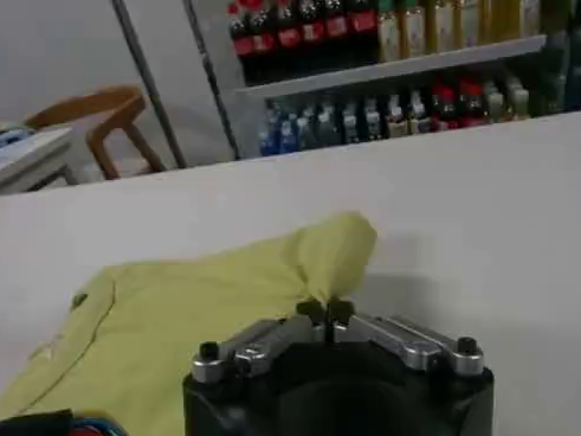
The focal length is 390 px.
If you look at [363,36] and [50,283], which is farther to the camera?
[363,36]

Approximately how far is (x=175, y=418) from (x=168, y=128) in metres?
1.975

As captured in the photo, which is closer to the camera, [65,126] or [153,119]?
[65,126]

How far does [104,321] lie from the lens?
32.8cm

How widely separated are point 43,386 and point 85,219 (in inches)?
11.12

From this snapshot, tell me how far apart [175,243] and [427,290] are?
0.856 ft

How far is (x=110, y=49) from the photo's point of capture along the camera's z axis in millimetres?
1913

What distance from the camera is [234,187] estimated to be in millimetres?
493

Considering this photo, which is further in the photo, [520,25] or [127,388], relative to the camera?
[520,25]

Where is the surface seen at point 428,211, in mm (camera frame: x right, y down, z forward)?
(127, -6, 350)

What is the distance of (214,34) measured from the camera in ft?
5.726

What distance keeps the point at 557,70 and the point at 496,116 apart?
190 mm

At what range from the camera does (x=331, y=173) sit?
0.462 metres

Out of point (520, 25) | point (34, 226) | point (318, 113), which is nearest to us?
point (34, 226)

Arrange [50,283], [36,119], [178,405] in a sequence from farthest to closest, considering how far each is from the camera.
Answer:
[36,119]
[50,283]
[178,405]

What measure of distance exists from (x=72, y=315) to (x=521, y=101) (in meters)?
1.217

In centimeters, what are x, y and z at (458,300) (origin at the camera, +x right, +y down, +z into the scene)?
(11.3, 5.5, 25.5)

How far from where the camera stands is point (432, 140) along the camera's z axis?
1.544 feet

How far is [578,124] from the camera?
41.6cm

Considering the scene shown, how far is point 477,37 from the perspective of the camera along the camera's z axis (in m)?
1.048

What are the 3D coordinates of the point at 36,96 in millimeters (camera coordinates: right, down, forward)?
(-1343, -640, 2159)

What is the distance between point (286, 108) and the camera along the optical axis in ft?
4.850

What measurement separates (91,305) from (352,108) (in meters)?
1.130
